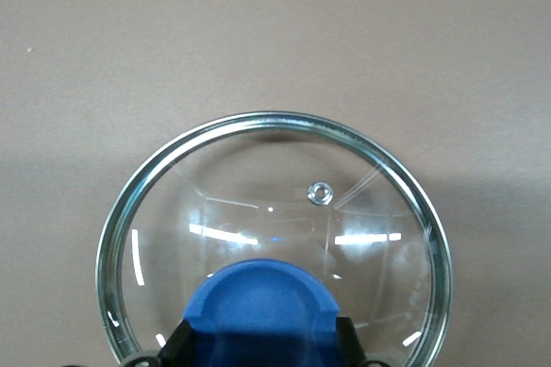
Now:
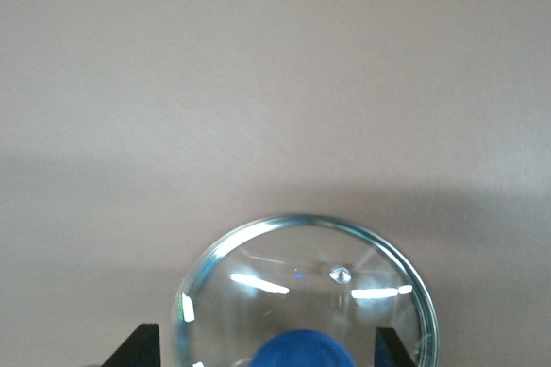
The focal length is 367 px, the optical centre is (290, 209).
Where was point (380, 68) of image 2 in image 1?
out of view
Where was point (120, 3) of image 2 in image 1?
out of view
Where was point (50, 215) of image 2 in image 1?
out of view
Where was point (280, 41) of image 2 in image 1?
out of view
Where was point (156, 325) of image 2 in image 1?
on the gripper
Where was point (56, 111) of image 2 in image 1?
out of view
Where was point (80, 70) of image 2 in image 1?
out of view
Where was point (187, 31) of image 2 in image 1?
out of view
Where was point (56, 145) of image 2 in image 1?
out of view
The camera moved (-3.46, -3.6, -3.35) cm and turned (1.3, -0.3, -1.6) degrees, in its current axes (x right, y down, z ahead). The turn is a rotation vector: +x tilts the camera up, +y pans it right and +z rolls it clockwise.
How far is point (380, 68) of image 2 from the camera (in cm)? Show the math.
Same point in image 1: out of view, so can't triangulate
Estimated depth ≈ 23.1 cm
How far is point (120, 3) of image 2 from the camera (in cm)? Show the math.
Same point in image 1: out of view, so can't triangulate
Estimated depth ≈ 23.3 cm
